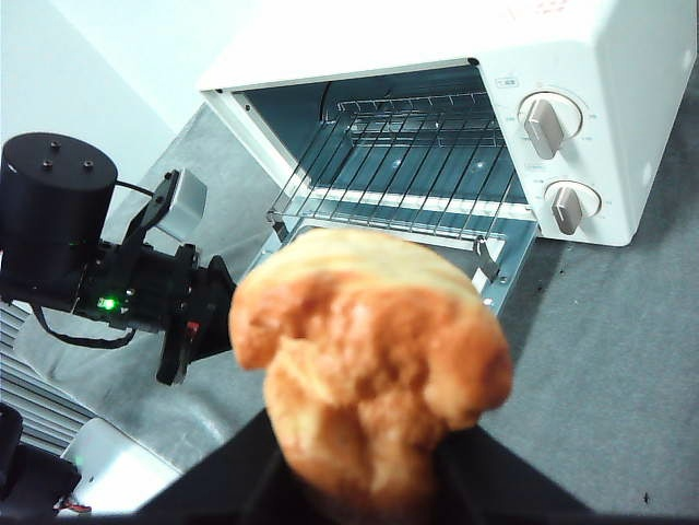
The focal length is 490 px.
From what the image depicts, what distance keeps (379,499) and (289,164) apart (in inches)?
18.91

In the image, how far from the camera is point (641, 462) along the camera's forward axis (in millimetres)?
299

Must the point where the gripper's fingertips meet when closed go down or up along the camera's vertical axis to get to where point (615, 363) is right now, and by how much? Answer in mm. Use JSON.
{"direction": "down", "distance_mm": 41}

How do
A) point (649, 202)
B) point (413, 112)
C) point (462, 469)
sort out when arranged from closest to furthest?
point (462, 469) < point (649, 202) < point (413, 112)

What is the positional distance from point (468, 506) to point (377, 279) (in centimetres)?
3.5

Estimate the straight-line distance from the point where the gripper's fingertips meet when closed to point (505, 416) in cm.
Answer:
26.6

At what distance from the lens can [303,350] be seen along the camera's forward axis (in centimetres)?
7.8

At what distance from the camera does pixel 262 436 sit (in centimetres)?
8.5

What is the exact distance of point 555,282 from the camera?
395mm

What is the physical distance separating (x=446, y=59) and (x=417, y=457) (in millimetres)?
269

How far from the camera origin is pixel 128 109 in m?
1.574

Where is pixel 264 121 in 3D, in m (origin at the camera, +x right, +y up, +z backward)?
(-0.093, 0.139, -0.493)

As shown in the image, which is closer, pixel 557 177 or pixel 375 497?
pixel 375 497

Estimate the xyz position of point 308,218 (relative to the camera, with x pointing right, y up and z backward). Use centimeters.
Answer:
(-5.5, 4.7, -54.4)

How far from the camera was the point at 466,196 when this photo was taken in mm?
454

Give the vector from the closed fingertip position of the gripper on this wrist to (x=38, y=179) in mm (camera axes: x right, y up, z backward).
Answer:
(-180, 75, -154)

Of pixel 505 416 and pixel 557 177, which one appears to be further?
pixel 505 416

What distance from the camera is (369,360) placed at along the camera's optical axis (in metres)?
0.074

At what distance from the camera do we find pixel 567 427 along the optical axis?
33.0 centimetres

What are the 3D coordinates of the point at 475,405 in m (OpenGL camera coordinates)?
(0.018, -0.022, -0.076)

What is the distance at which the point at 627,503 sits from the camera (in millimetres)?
291

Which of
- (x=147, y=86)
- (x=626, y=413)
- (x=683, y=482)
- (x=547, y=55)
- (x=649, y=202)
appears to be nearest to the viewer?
(x=547, y=55)

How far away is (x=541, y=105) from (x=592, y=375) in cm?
18.8

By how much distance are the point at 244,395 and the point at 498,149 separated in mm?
344

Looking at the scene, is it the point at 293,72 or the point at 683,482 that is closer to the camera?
the point at 683,482

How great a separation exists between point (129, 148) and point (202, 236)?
1.092 m

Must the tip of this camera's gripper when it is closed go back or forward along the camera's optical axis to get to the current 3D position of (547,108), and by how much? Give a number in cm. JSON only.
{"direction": "forward", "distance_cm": 15.5}
